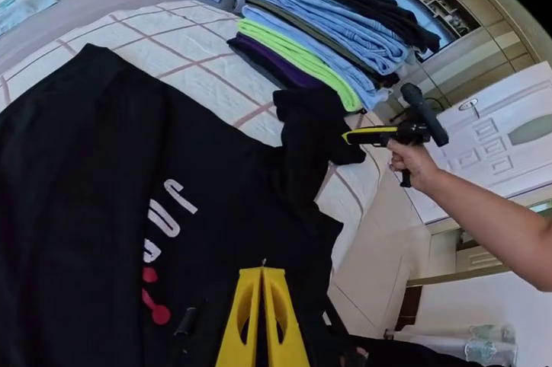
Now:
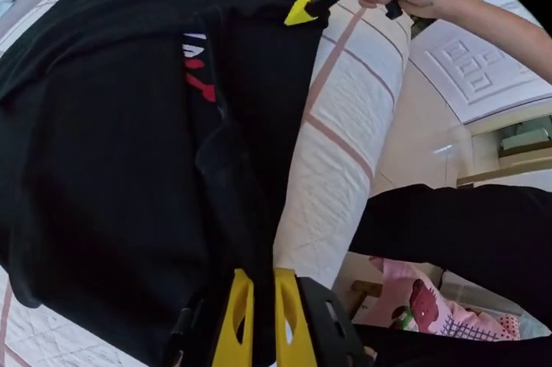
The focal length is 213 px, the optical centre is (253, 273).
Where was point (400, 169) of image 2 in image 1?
[351, 275]
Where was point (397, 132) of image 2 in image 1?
[356, 238]
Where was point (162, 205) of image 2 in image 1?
out of view
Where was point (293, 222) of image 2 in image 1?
out of view
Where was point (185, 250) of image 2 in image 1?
out of view
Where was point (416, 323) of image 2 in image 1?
out of view
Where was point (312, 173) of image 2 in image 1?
out of view
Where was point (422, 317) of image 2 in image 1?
out of view
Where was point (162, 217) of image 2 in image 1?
out of view
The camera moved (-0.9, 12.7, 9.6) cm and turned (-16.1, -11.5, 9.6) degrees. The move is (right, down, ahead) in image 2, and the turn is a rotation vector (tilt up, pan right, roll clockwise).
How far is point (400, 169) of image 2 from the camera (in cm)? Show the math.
Match in image 1: (351, 275)
Lens distortion: too large to triangulate
Depth by eye ≈ 83.3 cm
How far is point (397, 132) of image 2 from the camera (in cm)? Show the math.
Match in image 1: (356, 238)
Lens distortion: too large to triangulate
Depth by eye ≈ 82.6 cm
